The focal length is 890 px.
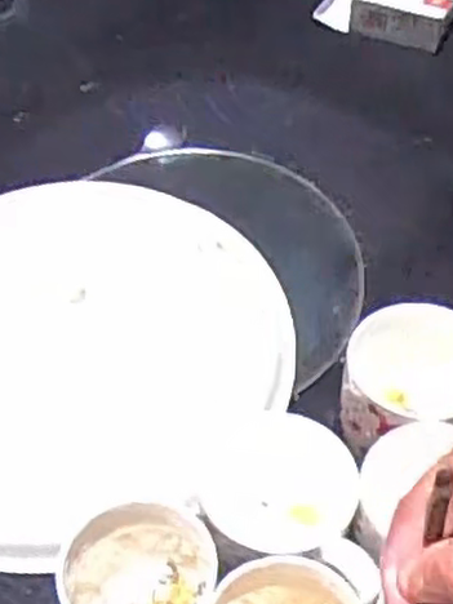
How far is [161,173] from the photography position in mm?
739

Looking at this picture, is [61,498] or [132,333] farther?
[132,333]

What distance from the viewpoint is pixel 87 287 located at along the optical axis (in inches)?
24.84

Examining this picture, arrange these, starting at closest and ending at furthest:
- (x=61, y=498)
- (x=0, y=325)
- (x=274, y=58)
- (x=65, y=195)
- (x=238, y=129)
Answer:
(x=61, y=498) → (x=0, y=325) → (x=65, y=195) → (x=238, y=129) → (x=274, y=58)

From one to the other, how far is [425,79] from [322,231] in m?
0.202

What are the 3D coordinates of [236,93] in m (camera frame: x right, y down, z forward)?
(0.008, -0.177, 0.788)

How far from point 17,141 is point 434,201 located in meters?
0.349

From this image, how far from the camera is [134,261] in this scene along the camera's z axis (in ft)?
2.099

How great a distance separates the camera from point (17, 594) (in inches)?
19.67

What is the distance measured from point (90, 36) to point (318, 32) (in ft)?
0.697

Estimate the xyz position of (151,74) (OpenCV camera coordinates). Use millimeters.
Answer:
(-65, -194, 790)

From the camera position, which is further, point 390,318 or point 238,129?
point 238,129

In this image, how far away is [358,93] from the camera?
80.1cm

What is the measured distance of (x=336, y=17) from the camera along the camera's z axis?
0.868 meters

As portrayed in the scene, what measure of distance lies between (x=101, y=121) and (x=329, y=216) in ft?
0.714

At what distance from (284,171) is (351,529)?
366mm

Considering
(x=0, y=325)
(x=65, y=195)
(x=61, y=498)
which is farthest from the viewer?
(x=65, y=195)

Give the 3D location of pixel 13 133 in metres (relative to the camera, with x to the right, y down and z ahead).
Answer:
(-0.181, -0.142, 0.768)

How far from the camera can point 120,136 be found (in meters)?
0.781

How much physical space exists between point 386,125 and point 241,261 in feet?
0.716

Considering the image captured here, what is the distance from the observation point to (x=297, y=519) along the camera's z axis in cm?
53.7

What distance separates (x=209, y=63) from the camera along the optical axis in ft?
2.668

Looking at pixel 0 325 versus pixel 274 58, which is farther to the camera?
pixel 274 58
